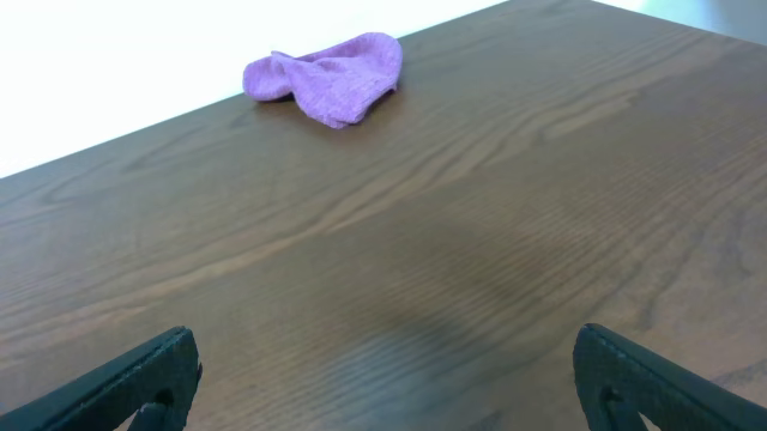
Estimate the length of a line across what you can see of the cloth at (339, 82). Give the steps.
True size ~ 19.4 cm
Endpoints: (255, 100), (399, 71)
Size in pixels = sqrt((399 - 255)**2 + (100 - 71)**2) = 147 px
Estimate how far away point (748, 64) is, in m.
0.38
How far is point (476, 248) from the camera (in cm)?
28.6
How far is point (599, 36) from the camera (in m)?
0.48
